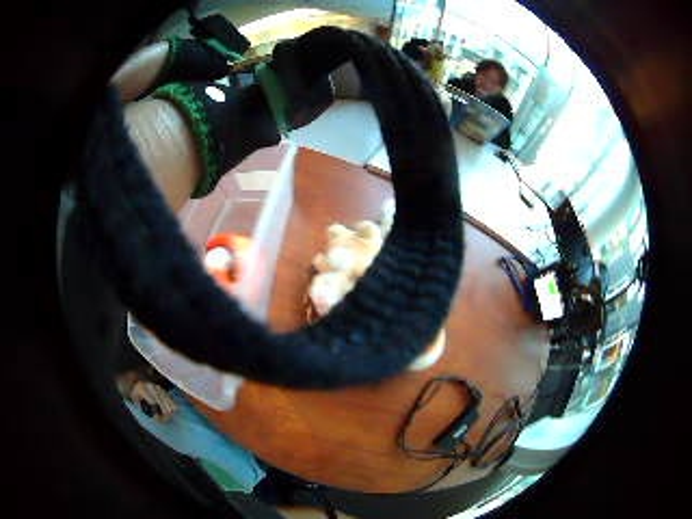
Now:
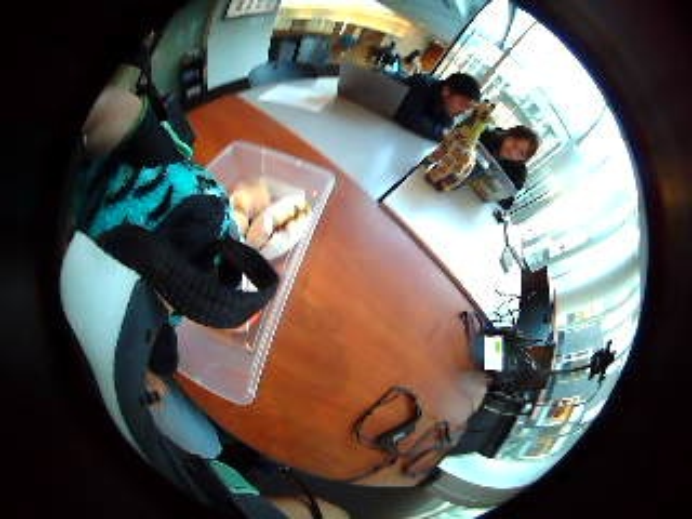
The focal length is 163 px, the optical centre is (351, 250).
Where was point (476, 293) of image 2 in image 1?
[507, 234]
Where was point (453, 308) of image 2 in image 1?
[486, 257]
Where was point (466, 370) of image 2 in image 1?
[523, 327]
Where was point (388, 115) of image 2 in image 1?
[355, 98]
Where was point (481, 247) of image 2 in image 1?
[494, 187]
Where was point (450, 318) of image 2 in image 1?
[488, 270]
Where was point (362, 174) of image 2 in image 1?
[340, 150]
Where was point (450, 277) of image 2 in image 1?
[472, 224]
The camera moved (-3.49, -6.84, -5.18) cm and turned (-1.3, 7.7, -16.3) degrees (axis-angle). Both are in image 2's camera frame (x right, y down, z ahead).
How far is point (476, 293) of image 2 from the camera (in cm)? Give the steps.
Same point in image 1: (507, 234)
Lens distortion: too large to triangulate
Depth ~ 39.7 cm
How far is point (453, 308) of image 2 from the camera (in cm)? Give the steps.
Same point in image 1: (486, 257)
Lens distortion: too large to triangulate
Depth ~ 37.4 cm
